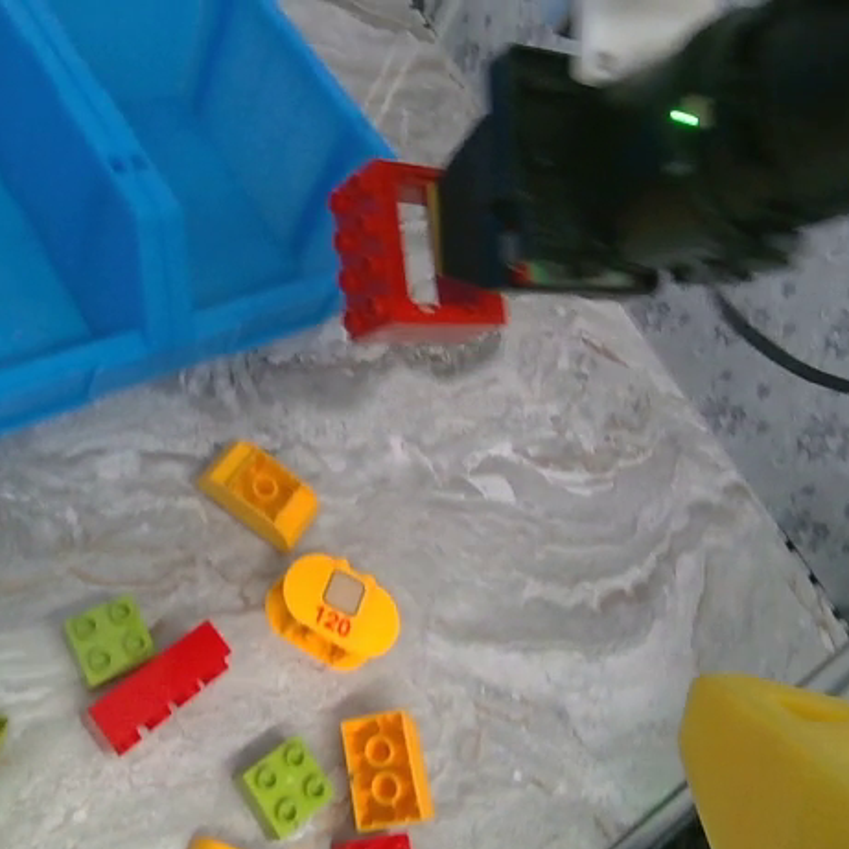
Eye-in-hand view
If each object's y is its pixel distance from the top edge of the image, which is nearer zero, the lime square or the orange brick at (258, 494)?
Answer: the orange brick
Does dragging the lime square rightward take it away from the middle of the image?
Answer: no
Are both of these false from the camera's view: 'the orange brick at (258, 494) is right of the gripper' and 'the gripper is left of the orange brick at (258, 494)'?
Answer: yes
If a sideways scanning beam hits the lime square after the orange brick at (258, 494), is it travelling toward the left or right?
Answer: left
